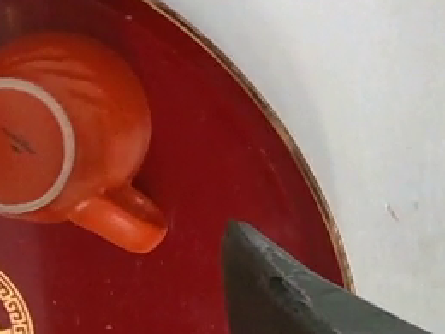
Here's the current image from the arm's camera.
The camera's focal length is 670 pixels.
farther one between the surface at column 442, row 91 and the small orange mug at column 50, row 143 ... surface at column 442, row 91
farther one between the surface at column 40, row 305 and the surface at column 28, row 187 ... surface at column 40, row 305
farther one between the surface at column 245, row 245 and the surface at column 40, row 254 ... surface at column 40, row 254
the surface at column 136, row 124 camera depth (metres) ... 0.217
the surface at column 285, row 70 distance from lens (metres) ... 0.229
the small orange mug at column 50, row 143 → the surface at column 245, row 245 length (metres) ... 0.073
